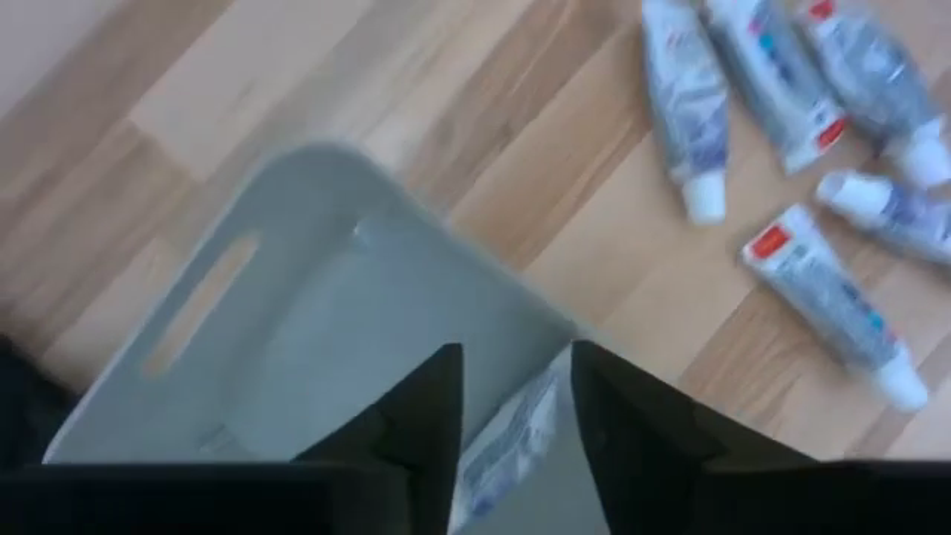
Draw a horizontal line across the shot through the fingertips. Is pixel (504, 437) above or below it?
below
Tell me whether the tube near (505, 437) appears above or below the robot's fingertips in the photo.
below
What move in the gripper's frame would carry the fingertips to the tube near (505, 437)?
right: 0.001 m, down: 0.085 m, forward: 0.078 m
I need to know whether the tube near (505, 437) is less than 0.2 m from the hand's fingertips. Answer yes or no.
yes
